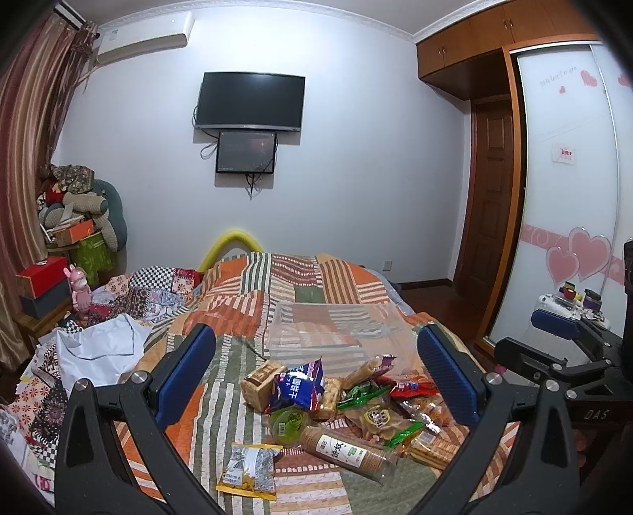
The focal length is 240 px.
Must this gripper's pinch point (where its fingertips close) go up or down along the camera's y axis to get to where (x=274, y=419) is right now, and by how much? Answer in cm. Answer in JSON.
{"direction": "down", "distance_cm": 17.2}

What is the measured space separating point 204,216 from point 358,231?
3.844ft

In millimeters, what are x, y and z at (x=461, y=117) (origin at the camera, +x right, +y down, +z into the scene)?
(1483, -1421, 1873)

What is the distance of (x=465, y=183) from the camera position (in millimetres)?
2059

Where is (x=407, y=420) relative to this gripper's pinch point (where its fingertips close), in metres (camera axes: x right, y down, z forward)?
(0.119, 0.181, 0.120)

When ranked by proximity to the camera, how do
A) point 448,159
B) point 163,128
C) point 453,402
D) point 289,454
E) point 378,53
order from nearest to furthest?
point 453,402
point 289,454
point 163,128
point 378,53
point 448,159

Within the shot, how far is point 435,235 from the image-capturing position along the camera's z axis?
216.2 centimetres

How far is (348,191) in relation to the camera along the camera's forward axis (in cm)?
179.4

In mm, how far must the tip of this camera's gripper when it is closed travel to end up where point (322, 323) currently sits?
504

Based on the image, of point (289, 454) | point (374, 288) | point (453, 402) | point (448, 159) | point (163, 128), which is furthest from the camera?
point (448, 159)

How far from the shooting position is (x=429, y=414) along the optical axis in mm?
252

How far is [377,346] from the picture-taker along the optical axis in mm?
474

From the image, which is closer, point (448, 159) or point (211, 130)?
point (211, 130)

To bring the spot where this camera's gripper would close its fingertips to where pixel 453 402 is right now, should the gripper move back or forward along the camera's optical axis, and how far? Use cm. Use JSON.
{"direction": "back", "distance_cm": 6.0}

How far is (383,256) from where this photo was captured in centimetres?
206.2

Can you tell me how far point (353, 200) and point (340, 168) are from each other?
0.861ft

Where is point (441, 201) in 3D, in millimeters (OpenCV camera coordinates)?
(1181, -524, 2066)

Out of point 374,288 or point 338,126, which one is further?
point 338,126

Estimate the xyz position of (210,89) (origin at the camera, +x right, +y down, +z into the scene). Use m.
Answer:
(-0.717, -1.115, 1.231)

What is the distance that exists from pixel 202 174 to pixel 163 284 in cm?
85.9

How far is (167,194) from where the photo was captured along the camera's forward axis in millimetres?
1422

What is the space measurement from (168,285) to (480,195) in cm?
252.2

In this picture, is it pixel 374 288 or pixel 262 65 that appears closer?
pixel 374 288

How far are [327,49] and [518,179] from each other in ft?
5.350

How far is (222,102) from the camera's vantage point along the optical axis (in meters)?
1.289

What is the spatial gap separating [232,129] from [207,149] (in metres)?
0.217

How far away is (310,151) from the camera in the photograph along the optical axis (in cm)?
162.2
